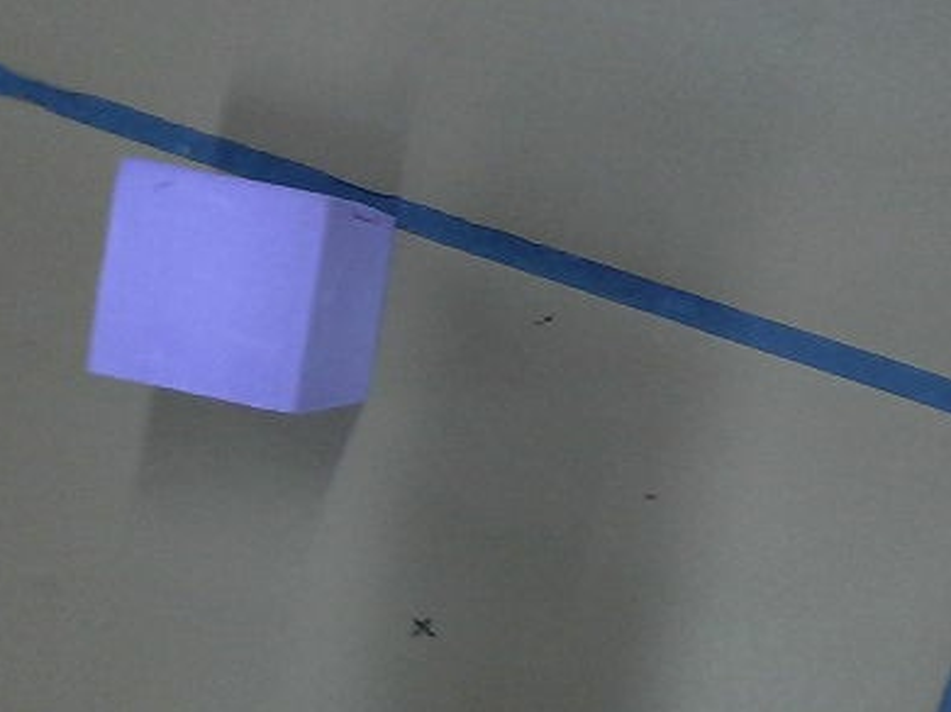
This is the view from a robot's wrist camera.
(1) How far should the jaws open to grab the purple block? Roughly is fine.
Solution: I'd estimate 0.08m.
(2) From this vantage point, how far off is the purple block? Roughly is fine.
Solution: Looks like 0.30m.
